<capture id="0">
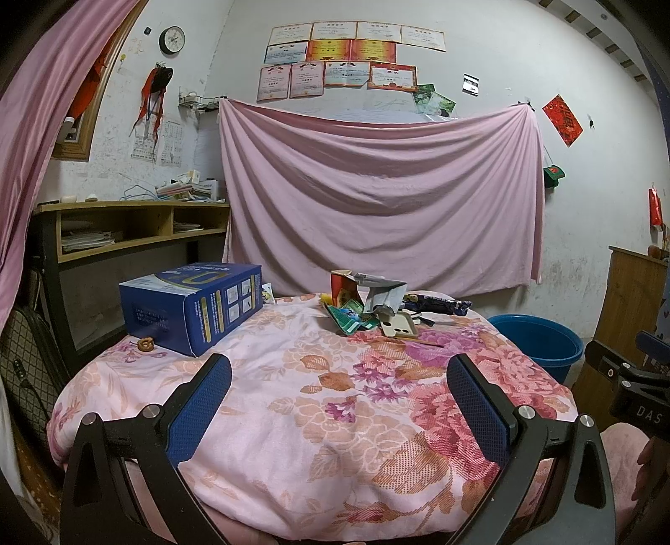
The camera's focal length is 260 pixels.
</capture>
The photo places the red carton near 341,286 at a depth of 404 mm.
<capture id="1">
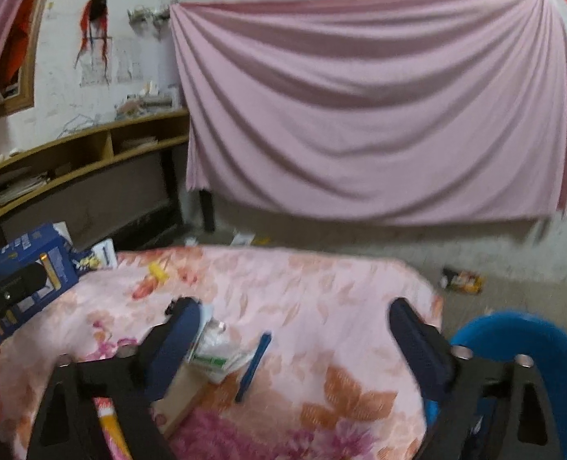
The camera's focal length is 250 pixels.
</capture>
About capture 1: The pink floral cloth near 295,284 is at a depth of 267 mm.
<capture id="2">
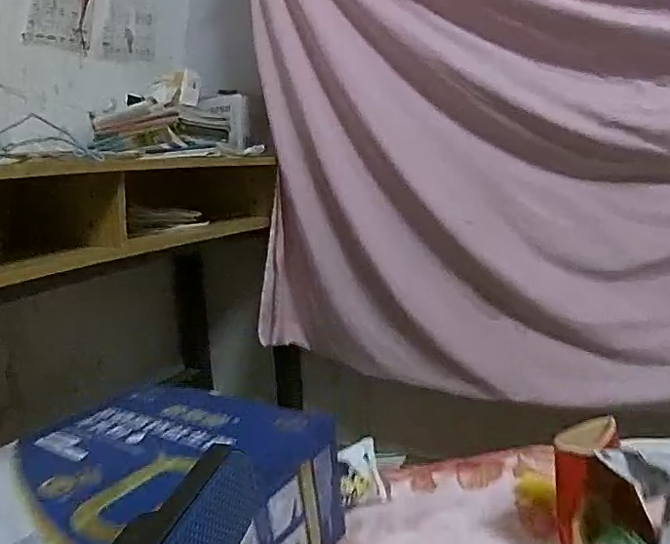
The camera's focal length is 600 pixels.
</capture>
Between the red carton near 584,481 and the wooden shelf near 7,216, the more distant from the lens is the wooden shelf.
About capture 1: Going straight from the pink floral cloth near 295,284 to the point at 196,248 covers 160 mm.
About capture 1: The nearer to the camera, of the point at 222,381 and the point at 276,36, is the point at 222,381.
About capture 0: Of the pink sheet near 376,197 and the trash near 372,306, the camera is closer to the trash.
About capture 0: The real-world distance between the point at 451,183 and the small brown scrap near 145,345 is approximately 1365 mm.
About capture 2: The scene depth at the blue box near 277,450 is 272 mm.
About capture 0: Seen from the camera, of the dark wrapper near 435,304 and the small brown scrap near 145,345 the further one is the dark wrapper.
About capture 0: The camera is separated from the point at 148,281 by 269 mm.
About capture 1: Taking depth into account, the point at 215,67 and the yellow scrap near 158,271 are 1018 mm apart.
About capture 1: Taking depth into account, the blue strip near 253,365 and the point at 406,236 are 1024 mm apart.
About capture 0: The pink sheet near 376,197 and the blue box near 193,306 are 1124 mm apart.
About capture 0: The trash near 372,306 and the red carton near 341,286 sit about 63 mm from each other.
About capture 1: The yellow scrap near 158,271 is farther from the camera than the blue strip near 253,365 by 103 mm.
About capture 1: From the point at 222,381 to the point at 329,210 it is 892 mm.
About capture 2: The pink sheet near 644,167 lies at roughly 1009 mm from the camera.
